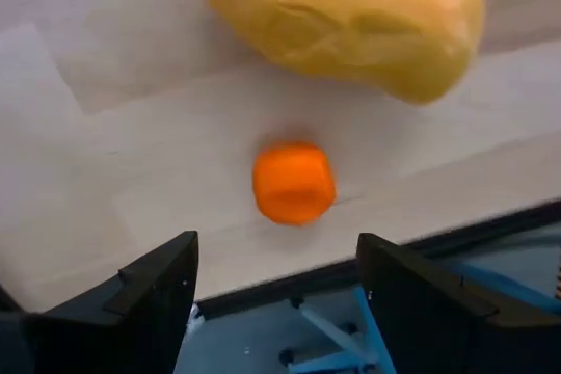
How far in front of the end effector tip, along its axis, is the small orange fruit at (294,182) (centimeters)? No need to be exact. 6 centimeters.
